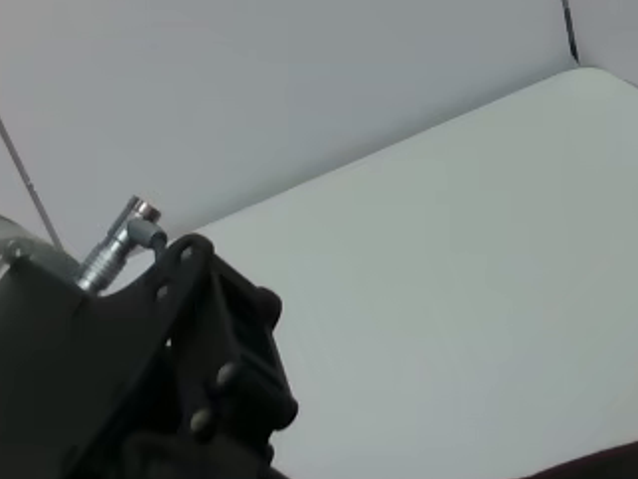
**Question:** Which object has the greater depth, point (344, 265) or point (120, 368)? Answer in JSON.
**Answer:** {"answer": "point (344, 265)"}

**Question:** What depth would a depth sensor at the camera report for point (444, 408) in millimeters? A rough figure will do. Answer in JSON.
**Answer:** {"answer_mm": 615}

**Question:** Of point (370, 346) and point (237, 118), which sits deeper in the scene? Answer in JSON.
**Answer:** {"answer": "point (237, 118)"}

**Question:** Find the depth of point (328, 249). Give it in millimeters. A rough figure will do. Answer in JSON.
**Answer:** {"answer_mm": 776}

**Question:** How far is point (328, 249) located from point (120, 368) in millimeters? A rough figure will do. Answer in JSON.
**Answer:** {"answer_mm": 543}

